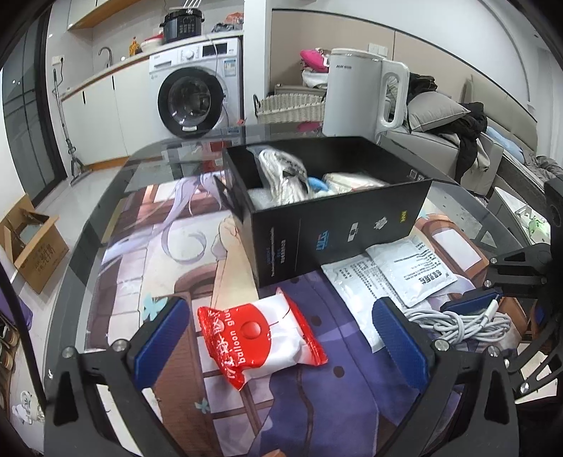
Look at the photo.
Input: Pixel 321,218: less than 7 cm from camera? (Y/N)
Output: N.
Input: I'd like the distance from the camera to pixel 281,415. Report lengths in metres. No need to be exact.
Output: 0.10 m.
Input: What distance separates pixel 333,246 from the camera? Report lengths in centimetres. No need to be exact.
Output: 17 cm.
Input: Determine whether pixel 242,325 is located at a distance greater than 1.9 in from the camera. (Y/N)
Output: Y.
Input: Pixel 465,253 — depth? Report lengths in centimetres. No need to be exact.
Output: 20 cm.
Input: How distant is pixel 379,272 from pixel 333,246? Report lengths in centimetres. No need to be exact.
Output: 5 cm.
